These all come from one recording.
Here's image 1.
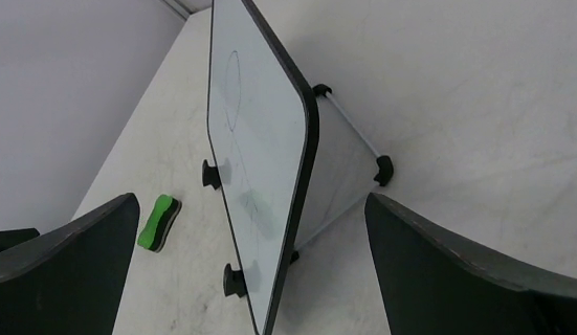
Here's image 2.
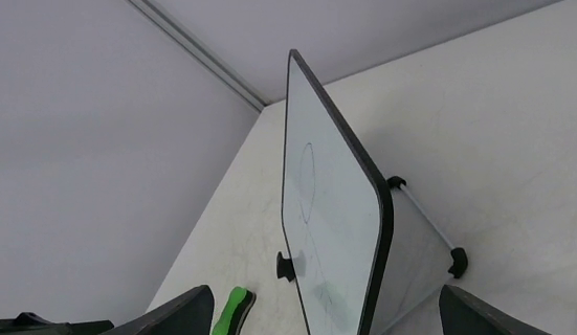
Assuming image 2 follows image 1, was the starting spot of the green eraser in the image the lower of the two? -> no
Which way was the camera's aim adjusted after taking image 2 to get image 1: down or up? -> down
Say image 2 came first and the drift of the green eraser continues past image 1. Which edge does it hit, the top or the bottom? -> the top
